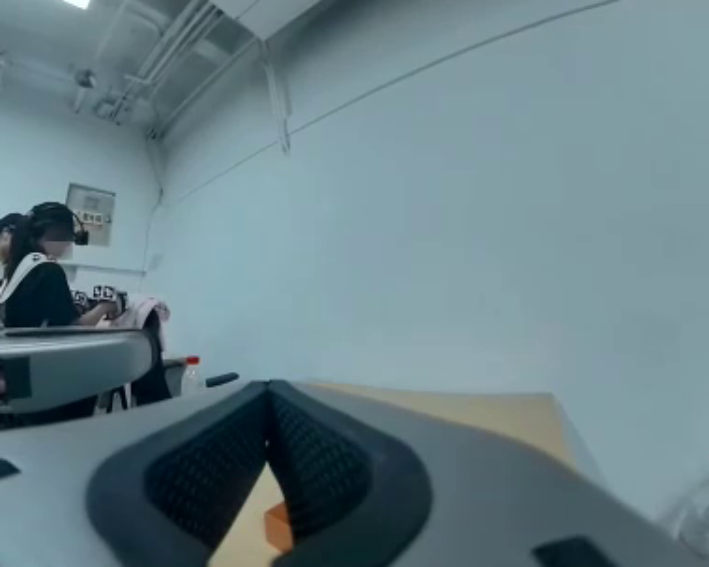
The point at (126, 272) or the point at (345, 34): which one is farther away from the camera?
[1] the point at (126, 272)
[2] the point at (345, 34)
1
How much distance separates the camera from the point at (384, 259)?
[1] 131 centimeters
[2] 187 centimeters
1
What's the distance to the point at (182, 210) from the camera position?
[1] 212 centimeters
[2] 100 centimeters
1
